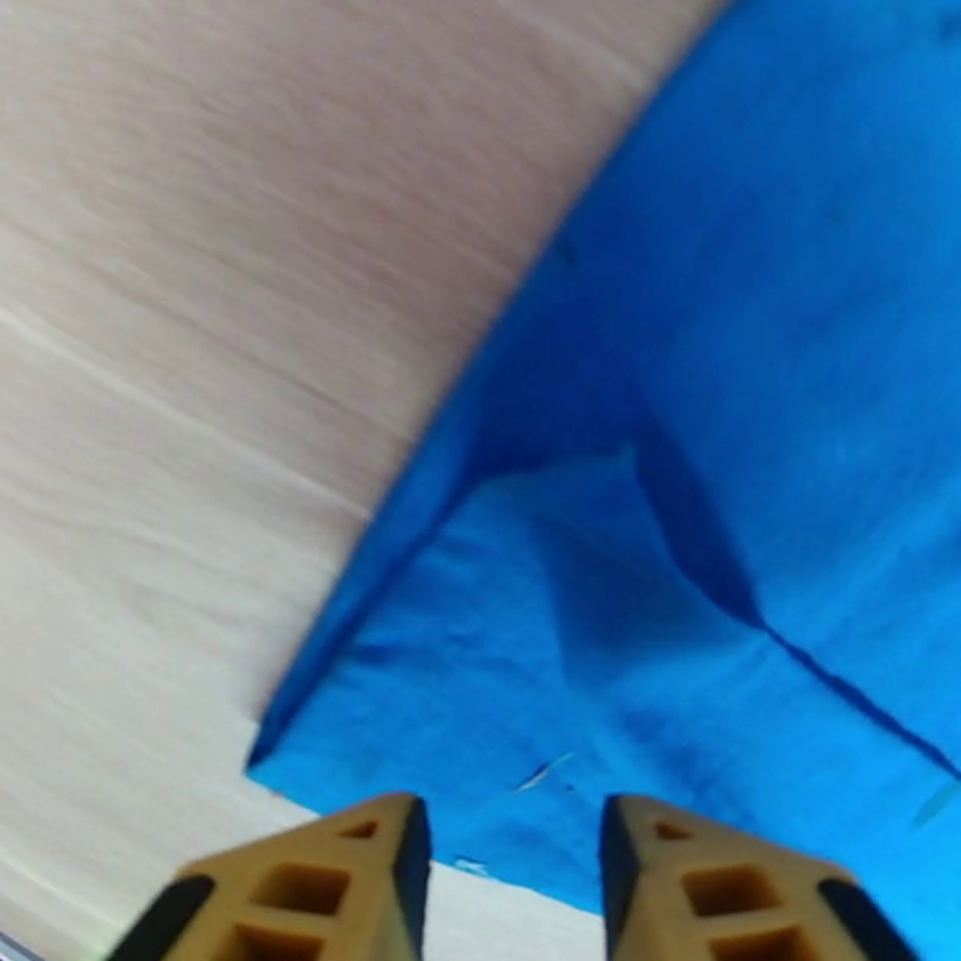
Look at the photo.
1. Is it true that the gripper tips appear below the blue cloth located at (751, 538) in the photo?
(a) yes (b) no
a
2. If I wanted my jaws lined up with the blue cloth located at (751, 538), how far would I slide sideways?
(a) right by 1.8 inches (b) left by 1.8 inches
a
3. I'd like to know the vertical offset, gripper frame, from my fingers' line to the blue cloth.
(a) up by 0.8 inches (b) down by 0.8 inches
a
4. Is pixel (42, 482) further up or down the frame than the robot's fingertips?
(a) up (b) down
a
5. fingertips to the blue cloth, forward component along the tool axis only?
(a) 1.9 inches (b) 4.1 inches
a
